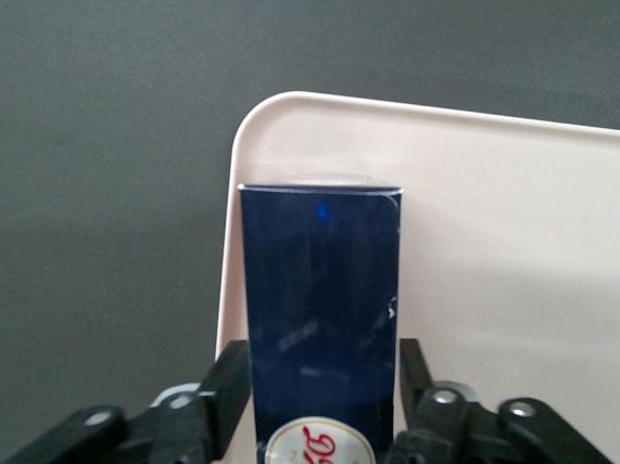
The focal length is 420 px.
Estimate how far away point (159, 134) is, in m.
0.222
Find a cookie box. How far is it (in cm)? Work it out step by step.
Location: (320, 297)
Endpoints: (249, 326), (395, 326)
Size in pixels = 395 - 249 = 146 px
Physical size: about 4.6 cm
Depth = focal length * physical size / size in pixels = 420 * 4.6 / 146 = 13.2 cm
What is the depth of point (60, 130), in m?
0.222
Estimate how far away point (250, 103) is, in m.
0.220
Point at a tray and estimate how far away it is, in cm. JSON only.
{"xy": [544, 274], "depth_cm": 22.6}
